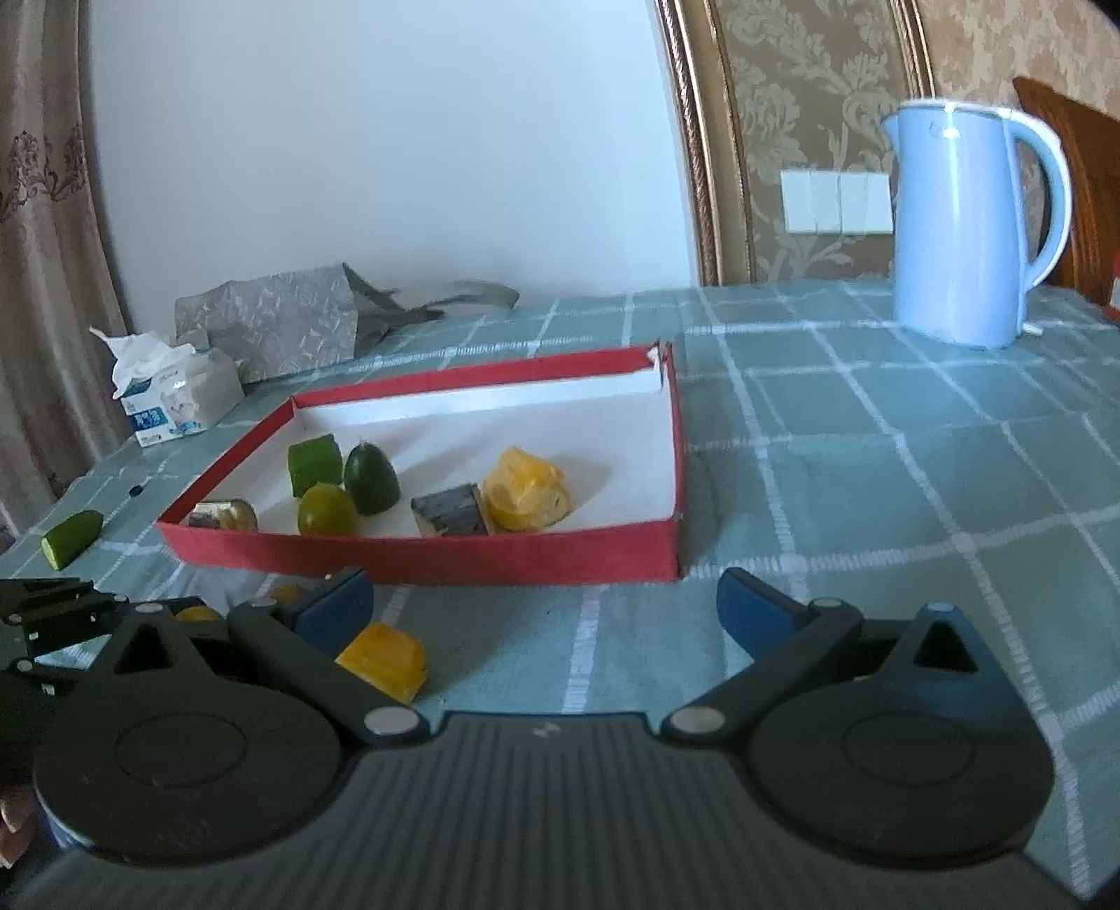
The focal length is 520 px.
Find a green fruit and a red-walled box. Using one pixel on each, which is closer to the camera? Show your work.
Green fruit: at (371, 478), depth ≈ 28.5 cm
Red-walled box: at (600, 415), depth ≈ 35.0 cm
Comparison: 28.5 < 35.0
Answer: green fruit
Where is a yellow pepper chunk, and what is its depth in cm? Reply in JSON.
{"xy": [383, 655], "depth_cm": 17.0}
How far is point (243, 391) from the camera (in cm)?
57.2
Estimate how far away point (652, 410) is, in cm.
34.2
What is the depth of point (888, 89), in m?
0.491
